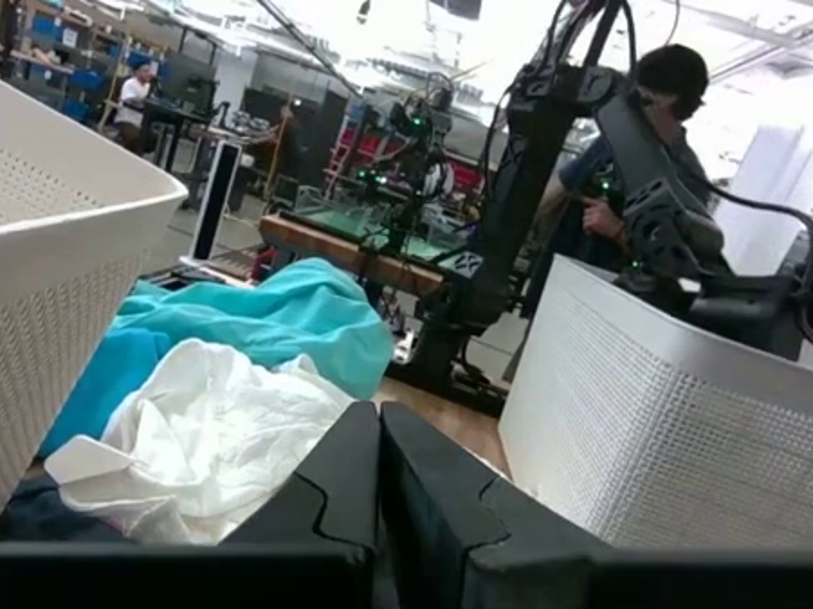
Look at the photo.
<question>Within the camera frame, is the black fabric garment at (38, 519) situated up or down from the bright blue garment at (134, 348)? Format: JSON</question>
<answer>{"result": "down"}</answer>
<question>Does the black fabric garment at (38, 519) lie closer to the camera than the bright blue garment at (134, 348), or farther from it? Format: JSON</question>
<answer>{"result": "closer"}</answer>
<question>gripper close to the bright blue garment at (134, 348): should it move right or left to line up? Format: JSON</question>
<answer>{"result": "left"}</answer>
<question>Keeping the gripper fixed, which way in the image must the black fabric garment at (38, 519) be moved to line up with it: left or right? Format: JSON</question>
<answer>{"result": "right"}</answer>
